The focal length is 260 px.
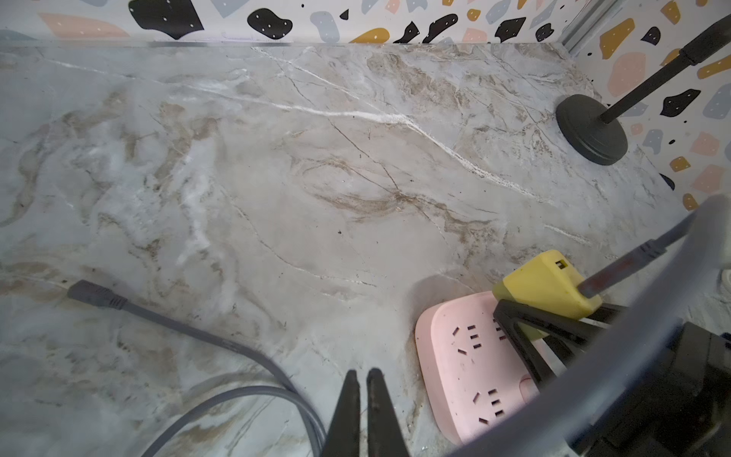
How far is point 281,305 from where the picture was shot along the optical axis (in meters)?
0.193

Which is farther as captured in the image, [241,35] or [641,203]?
[641,203]

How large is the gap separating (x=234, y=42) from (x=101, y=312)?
28.0 cm

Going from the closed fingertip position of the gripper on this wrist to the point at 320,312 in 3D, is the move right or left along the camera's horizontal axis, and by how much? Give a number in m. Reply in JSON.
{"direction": "left", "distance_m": 0.031}

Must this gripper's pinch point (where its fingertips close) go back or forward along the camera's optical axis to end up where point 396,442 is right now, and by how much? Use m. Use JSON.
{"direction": "back", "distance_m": 0.032}

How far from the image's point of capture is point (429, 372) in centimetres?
18.9

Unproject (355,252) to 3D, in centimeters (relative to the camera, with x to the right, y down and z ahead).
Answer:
(-0.5, 1.2, 22.4)

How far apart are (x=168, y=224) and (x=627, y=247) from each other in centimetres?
49.8

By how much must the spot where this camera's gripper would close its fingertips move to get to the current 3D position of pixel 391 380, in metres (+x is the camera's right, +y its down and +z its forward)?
(0.023, 0.050, 0.099)

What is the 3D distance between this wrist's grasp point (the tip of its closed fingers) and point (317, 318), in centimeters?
10.7

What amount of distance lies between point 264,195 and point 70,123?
15.4 centimetres

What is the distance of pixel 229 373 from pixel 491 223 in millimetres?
271

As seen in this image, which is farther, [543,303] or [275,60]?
[275,60]

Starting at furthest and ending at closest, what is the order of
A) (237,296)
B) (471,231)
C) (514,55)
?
(514,55) > (471,231) > (237,296)

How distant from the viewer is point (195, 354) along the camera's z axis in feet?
0.553

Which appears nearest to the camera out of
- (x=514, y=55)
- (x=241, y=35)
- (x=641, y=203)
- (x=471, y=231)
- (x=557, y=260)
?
(x=557, y=260)

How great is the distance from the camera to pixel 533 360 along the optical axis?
0.529ft

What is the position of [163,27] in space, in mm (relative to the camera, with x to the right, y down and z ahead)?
(-206, -205, 268)

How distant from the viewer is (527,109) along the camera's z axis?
1.233ft

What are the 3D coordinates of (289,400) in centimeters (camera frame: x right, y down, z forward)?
(-4.7, 10.0, 17.0)

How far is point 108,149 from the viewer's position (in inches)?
7.92

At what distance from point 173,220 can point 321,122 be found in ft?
0.525

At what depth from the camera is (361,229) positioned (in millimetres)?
234

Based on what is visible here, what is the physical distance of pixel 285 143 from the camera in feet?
0.807

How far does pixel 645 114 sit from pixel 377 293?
1.893 ft

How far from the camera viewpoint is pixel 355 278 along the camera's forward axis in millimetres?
216
